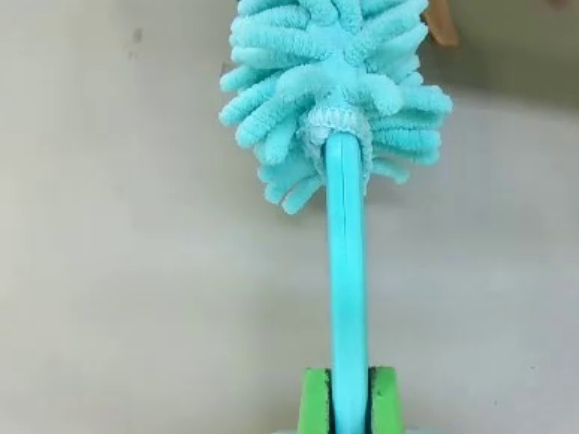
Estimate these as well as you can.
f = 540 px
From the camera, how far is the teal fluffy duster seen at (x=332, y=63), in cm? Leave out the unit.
14.1
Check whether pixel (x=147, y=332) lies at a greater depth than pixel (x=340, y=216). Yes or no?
Yes.
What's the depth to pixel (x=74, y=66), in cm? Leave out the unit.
29.5
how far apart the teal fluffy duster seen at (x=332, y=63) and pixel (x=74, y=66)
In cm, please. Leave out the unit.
21.4
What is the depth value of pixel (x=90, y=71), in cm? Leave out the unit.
29.4
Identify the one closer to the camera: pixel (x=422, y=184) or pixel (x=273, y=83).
pixel (x=273, y=83)
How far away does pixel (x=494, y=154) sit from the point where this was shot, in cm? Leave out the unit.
26.9
